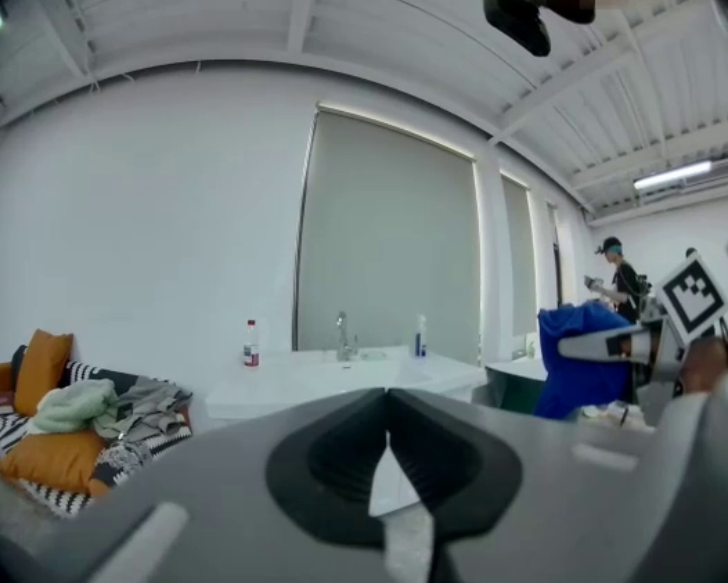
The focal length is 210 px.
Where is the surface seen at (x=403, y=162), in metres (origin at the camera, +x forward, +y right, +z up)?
(1.474, 0.303, 1.030)

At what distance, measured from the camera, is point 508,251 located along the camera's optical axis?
1603 millimetres

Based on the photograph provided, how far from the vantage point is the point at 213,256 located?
942mm

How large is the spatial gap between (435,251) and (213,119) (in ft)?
5.867

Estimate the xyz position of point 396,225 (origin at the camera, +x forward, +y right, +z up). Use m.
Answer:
(1.431, 0.230, 0.477)

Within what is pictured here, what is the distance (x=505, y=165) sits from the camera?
1738 mm

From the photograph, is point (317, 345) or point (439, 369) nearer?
point (439, 369)

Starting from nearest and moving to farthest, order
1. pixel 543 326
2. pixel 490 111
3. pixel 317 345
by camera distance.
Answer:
1. pixel 543 326
2. pixel 317 345
3. pixel 490 111

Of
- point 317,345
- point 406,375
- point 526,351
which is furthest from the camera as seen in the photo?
point 526,351

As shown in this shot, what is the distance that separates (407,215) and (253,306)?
118.4cm

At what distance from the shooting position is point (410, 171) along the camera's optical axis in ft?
4.891

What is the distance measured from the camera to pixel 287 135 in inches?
42.22

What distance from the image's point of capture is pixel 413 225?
4.838 ft

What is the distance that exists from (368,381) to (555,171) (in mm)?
3219

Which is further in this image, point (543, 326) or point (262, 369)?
point (262, 369)

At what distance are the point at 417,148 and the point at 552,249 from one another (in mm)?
2013

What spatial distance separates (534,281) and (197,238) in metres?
3.037

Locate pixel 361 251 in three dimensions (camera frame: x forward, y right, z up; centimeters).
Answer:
(134.7, -1.5, 26.3)

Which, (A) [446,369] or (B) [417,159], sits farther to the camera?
(B) [417,159]

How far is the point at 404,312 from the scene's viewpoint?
1431mm

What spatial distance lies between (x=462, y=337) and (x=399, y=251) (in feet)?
2.952

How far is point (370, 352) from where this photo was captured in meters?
1.085

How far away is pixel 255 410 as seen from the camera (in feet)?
1.669
